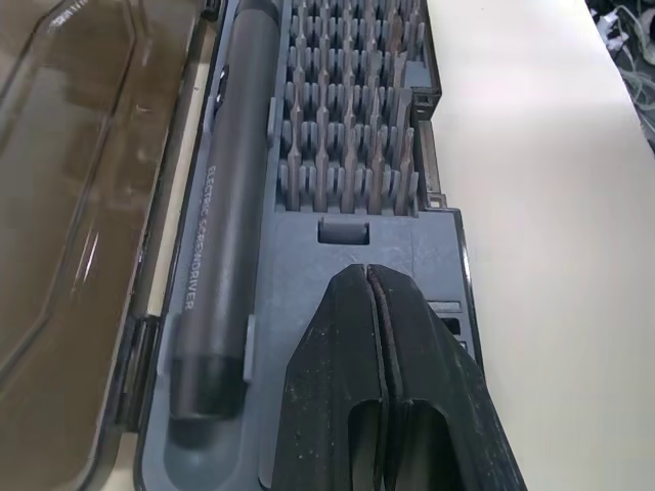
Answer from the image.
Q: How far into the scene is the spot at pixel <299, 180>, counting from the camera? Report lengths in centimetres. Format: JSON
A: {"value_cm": 12.2}
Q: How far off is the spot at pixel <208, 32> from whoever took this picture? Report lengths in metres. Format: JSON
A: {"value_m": 0.165}
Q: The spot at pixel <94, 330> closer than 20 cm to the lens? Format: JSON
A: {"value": true}
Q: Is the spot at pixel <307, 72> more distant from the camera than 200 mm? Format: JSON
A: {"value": false}
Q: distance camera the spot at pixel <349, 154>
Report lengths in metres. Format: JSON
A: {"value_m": 0.122}
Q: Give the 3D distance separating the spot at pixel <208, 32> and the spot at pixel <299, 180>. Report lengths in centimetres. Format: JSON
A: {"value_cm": 9.1}
